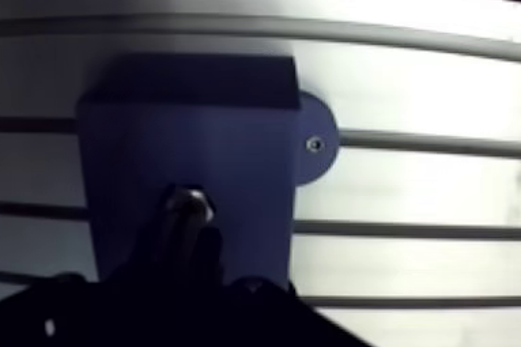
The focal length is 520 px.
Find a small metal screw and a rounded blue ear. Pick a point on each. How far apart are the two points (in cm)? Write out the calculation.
Small metal screw: at (314, 144), depth ~ 23.6 cm
Rounded blue ear: at (327, 117), depth ~ 22.8 cm
Gap across the image ~ 1.2 cm
Depth gap = 23.6 - 22.8 = 0.8 cm
Straight-line distance = sqrt(gap across the image**2 + depth gap**2) = sqrt(1.2**2 + 0.8**2) = 1.4 cm
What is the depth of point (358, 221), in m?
0.263
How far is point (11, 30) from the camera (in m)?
0.219
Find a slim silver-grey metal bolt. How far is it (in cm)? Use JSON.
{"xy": [191, 204], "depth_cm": 17.3}
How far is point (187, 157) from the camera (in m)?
0.170
